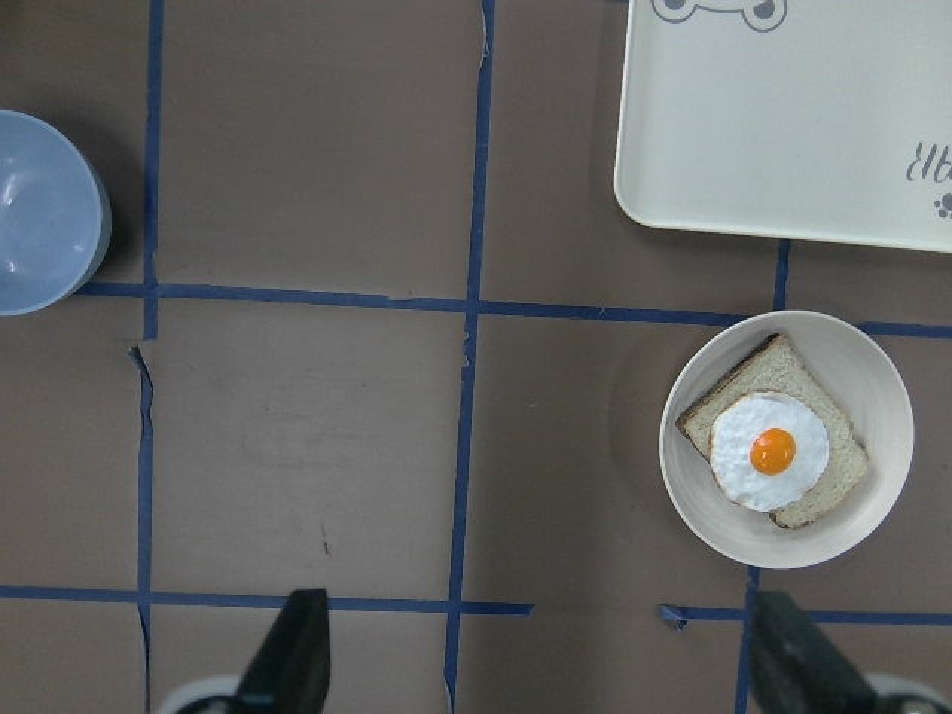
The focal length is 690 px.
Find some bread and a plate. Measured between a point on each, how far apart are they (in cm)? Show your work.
Bread: pixel (775, 368), depth ~ 52.5 cm
Plate: pixel (848, 363), depth ~ 53.3 cm
Gap in the image plane ~ 6.0 cm
Depth gap = 53.3 - 52.5 = 0.8 cm
Straight-line distance = sqrt(gap in the image plane**2 + depth gap**2) = sqrt(6.0**2 + 0.8**2) = 6.1 cm
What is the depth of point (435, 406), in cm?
53.4
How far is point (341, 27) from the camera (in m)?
0.507
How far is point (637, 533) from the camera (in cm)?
55.0
